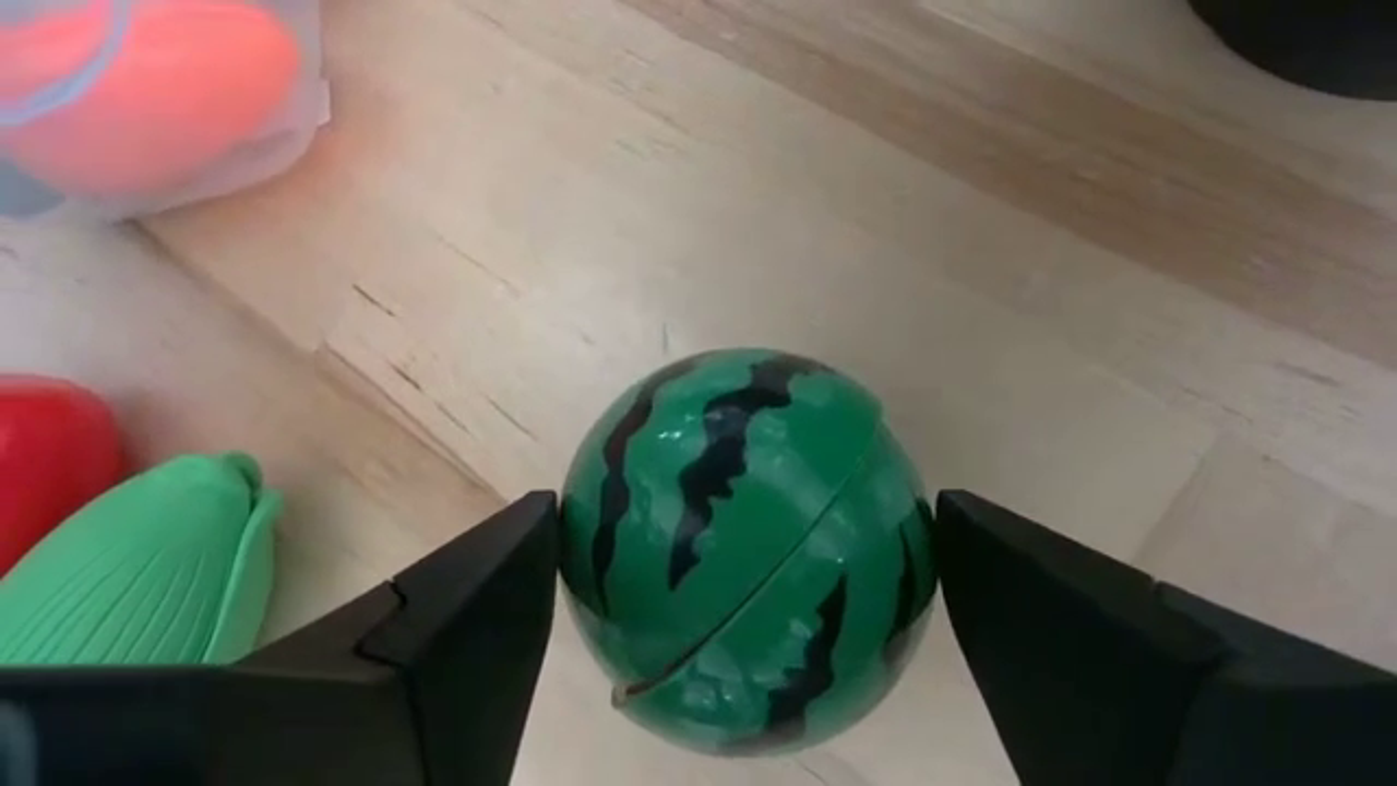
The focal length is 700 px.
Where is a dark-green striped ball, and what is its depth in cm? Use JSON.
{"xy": [743, 544], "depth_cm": 8.6}
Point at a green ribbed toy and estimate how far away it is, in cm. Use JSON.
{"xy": [132, 579], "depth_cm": 14.2}
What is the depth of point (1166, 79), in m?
0.136
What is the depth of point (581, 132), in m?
0.166
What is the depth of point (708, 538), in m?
0.087
